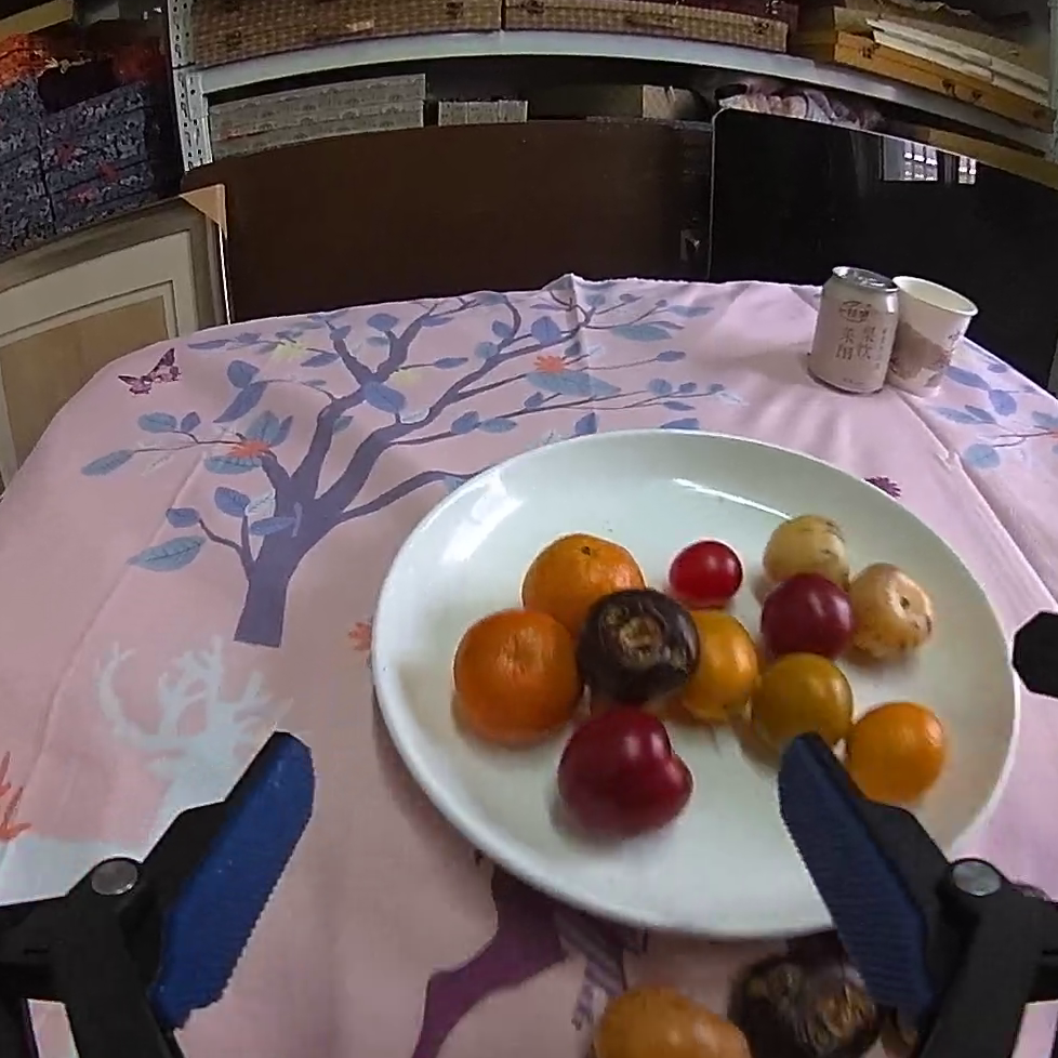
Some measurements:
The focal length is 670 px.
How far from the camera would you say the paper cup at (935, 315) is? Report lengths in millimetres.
420 mm.
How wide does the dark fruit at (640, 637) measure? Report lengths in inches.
1.5 in.
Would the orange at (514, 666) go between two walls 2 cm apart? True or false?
False.
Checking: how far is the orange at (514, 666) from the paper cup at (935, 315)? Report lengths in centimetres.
43.4 cm.
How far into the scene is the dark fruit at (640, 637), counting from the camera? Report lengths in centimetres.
20.7 cm.
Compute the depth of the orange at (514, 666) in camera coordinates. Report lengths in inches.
8.4 in.
